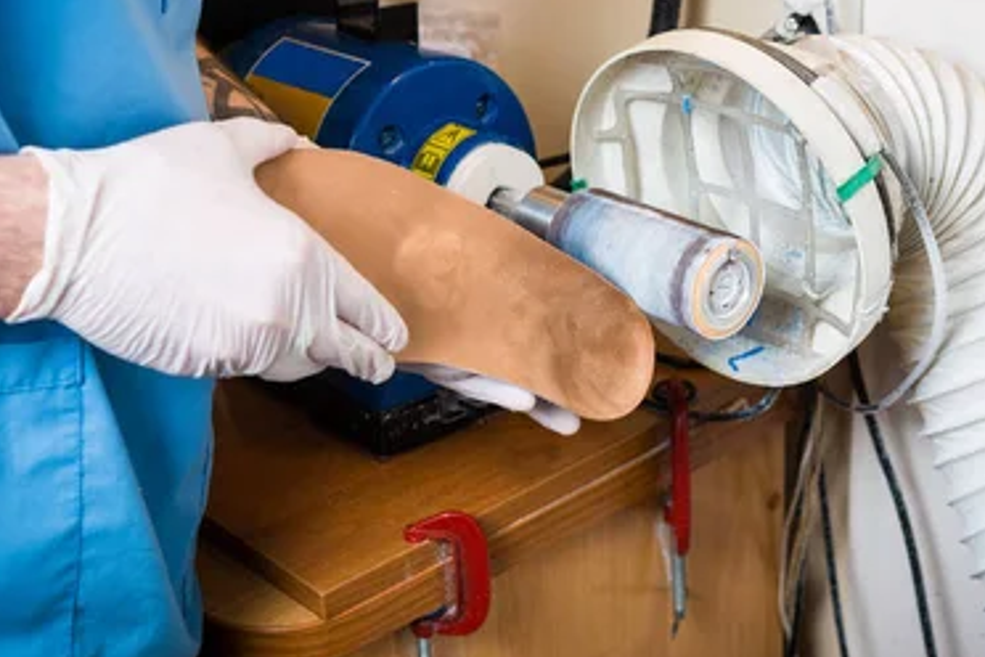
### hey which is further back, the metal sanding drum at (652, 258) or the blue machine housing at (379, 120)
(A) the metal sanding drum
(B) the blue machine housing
B

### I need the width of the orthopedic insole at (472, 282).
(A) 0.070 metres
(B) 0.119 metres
A

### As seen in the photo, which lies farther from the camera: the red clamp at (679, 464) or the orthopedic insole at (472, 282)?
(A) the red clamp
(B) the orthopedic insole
A

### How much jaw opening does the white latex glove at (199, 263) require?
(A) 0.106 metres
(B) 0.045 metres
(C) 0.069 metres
A

